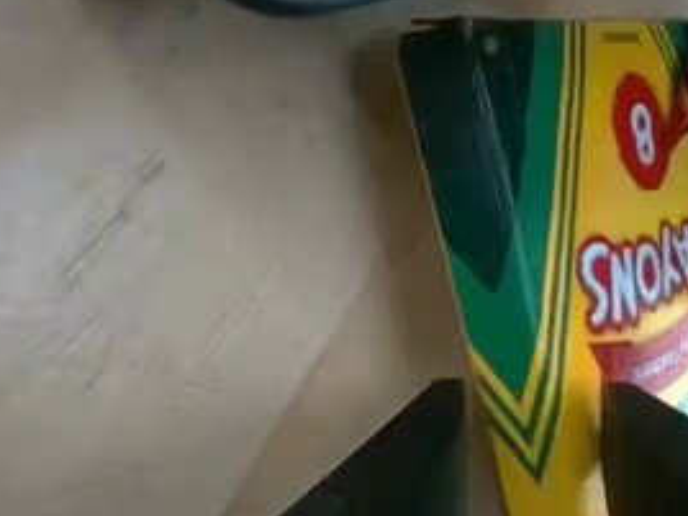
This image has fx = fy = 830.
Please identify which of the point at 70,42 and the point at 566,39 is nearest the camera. The point at 70,42
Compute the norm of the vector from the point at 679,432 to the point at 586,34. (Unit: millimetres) 60mm
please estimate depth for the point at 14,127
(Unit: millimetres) 89mm
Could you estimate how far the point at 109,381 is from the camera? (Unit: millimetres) 94mm
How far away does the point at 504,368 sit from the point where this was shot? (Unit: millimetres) 108mm
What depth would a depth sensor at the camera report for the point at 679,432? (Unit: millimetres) 83mm
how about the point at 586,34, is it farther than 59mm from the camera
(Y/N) Y
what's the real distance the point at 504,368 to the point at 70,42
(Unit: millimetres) 64mm
